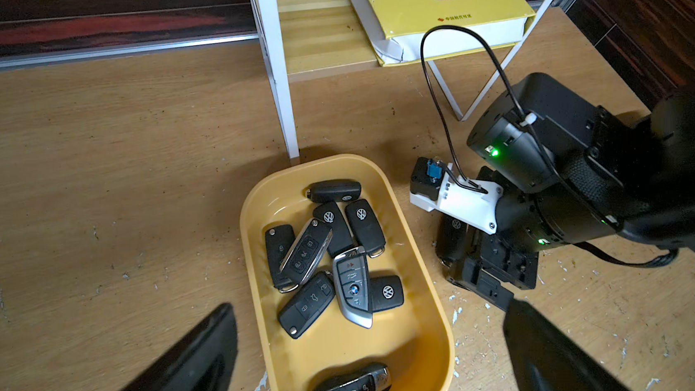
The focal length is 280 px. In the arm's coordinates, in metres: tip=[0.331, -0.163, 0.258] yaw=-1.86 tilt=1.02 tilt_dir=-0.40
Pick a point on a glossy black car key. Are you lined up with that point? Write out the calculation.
Glossy black car key: pixel (325, 212)
Where the gripper would land if lowered straight down: (326, 328)
Offset right in the image: about -0.011 m
Offset up in the image: about 0.118 m
Image right, in the arm's axes = (cos(yaw), sin(yaw)) = (cos(-1.86), sin(-1.86)) = (-0.285, -0.958)
Image up, in the arm's axes = (-sin(yaw), cos(yaw)) = (0.958, -0.285)
Move = offset right * image right + offset up * image up = -0.011 * (-0.285, -0.958) + 0.118 * (0.958, -0.285) = (0.116, -0.023) m
Goal = tip + move = (0.331, -0.163) + (0.116, -0.023) = (0.447, -0.186) m
Distance to move = sqrt(0.116^2 + (-0.023)^2) = 0.118 m
Lined up (within 0.02 m)? 0.118 >= 0.02, so no
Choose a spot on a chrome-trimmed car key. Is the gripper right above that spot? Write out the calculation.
Chrome-trimmed car key: pixel (303, 256)
Where the gripper would land if lowered straight down: (326, 328)
Offset right in the image: about -0.032 m
Offset up in the image: about 0.065 m
Image right, in the arm's axes = (cos(yaw), sin(yaw)) = (cos(-1.86), sin(-1.86)) = (-0.285, -0.958)
Image up, in the arm's axes = (-sin(yaw), cos(yaw)) = (0.958, -0.285)
Move = offset right * image right + offset up * image up = -0.032 * (-0.285, -0.958) + 0.065 * (0.958, -0.285) = (0.071, 0.012) m
Goal = tip + move = (0.331, -0.163) + (0.071, 0.012) = (0.402, -0.151) m
Distance to move = sqrt(0.071^2 + 0.012^2) = 0.072 m
Lined up (within 0.02 m)? 0.072 >= 0.02, so no
